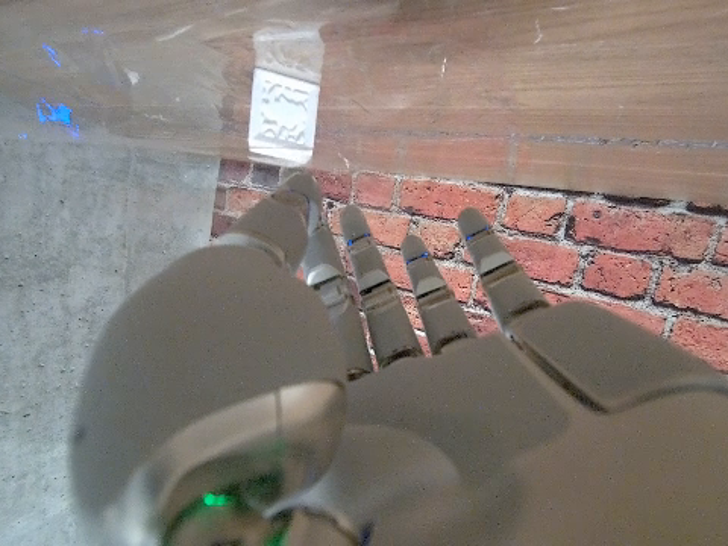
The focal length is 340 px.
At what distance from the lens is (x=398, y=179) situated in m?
0.67

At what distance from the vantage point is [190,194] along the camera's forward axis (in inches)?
35.57

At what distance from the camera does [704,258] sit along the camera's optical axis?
1.581ft

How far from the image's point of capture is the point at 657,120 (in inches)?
9.74

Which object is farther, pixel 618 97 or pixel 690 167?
pixel 690 167

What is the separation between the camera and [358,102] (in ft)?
1.02

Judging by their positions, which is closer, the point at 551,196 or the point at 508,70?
the point at 508,70

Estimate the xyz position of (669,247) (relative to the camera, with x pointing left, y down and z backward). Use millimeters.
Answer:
(-447, -33, -496)

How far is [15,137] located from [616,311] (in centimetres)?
103.7

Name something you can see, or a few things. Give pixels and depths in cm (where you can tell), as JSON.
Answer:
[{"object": "cellophane", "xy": [112, 91]}, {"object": "box", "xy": [285, 111], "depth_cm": 28.2}]

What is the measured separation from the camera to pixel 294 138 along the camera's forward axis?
0.29 metres

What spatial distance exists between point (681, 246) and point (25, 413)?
1.19 metres

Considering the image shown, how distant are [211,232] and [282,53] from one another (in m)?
0.75

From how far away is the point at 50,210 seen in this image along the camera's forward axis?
2.125ft

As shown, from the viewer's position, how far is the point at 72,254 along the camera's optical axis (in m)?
0.69

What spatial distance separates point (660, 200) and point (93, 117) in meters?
0.95

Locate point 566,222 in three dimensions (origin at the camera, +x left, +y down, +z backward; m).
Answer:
(-0.327, -0.075, -0.549)

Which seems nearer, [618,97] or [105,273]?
[618,97]
